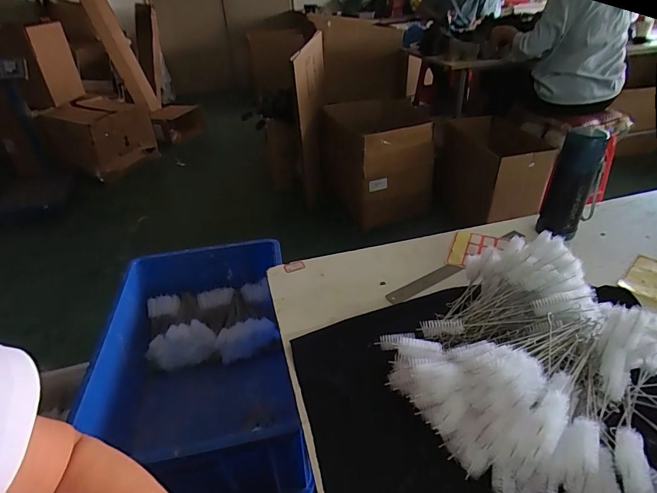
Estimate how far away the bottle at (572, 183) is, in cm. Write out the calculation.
Opposite edges: (591, 126), (555, 235)
Physical size ≈ 22.3 cm
Apparent size = sqrt((591 - 555)^2 + (235 - 126)^2) = 115 px
Focal length ≈ 390 px
Distance = focal length * physical size / apparent size = 390 * 22.3 / 115 = 75.6 cm
